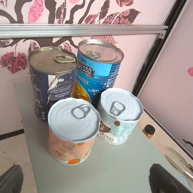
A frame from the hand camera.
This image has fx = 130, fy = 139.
[request] Is the orange can near (x=73, y=130) at a distance of less than 0.06 m from the tips of the gripper fingers? (Y/N)
[reply] N
